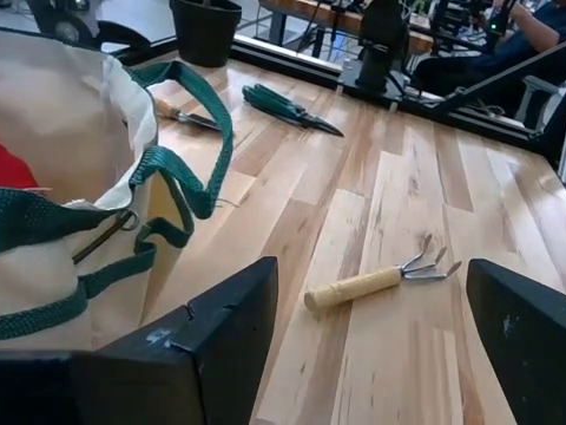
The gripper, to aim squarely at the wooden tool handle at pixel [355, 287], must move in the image down.
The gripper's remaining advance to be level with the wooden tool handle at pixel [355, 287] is 7.0 inches.
